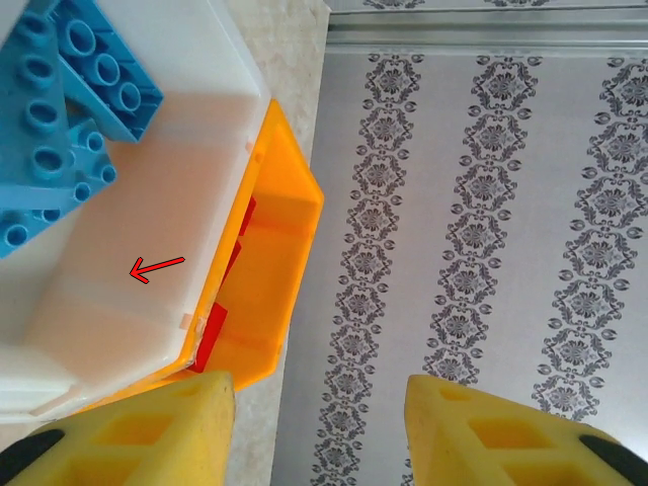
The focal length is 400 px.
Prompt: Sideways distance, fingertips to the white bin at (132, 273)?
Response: Should be 0.088 metres left.

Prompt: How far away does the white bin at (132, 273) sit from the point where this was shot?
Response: I'd estimate 0.186 metres.

